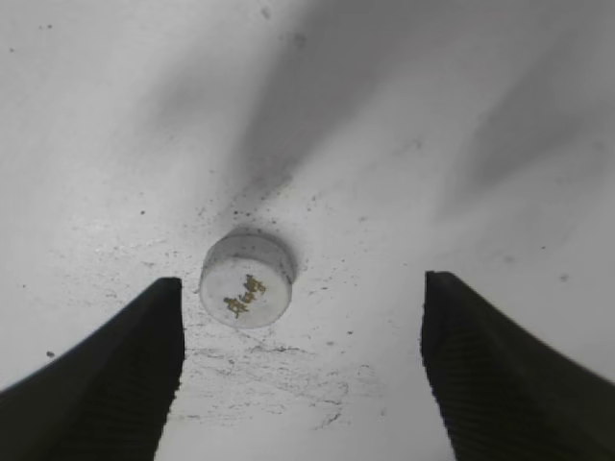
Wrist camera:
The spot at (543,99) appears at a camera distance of 5.0 inches.
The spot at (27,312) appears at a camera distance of 6.4 inches.
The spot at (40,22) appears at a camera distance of 4.5 inches.
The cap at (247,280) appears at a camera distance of 5.5 inches.
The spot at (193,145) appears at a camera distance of 5.2 inches.
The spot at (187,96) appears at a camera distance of 4.9 inches.
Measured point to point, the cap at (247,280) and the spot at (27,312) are 3.2 inches apart.
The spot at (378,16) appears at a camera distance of 4.5 inches.
